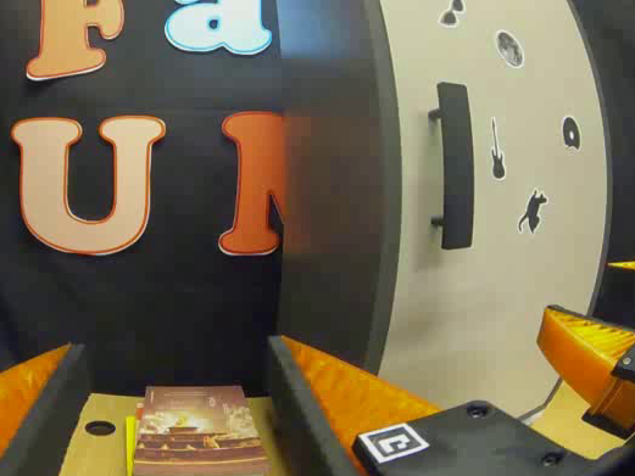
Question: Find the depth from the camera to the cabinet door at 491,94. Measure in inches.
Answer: 13.8 in

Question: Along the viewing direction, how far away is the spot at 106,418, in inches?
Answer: 26.3 in

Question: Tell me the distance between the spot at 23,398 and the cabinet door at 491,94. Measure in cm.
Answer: 43.2 cm

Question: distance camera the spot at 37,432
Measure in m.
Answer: 0.077 m

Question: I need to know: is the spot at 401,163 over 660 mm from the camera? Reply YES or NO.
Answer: NO

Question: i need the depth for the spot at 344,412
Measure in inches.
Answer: 4.3 in

